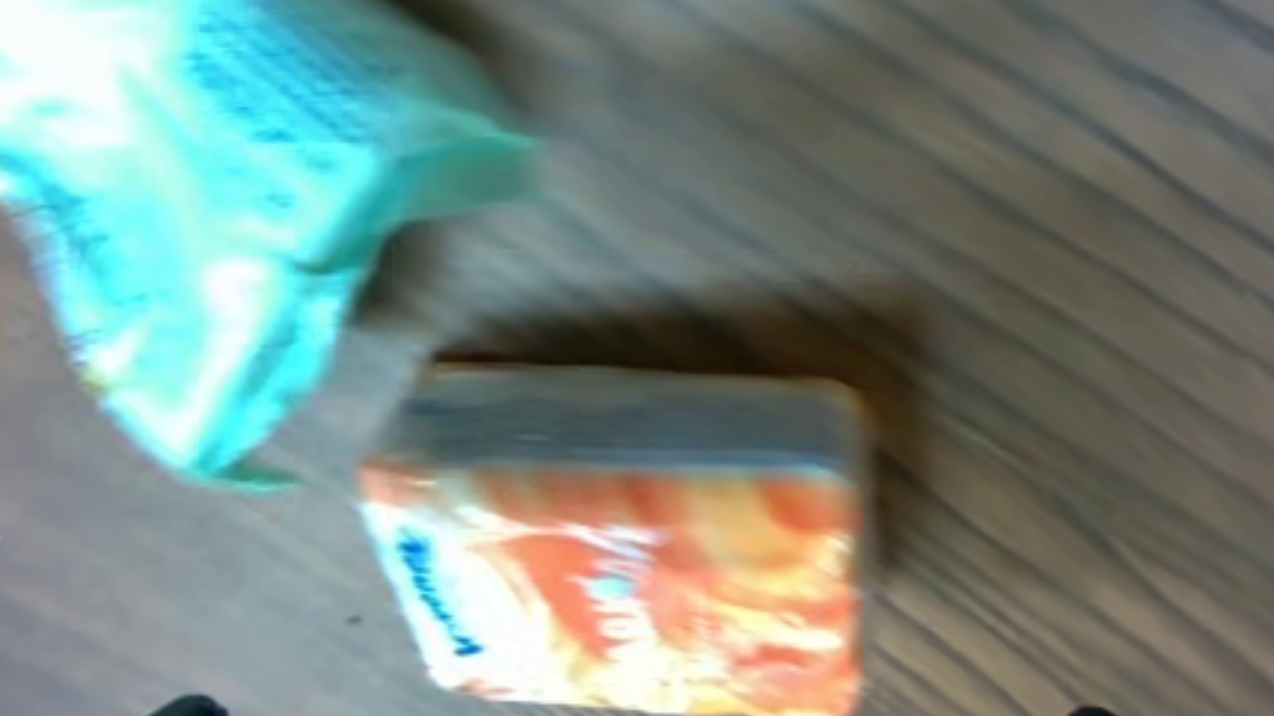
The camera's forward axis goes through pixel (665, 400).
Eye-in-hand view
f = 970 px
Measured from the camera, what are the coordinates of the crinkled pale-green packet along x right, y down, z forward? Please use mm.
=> (-77, -45, 118)
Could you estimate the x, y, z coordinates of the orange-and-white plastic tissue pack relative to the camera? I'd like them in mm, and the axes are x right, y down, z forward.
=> (-7, 15, 136)
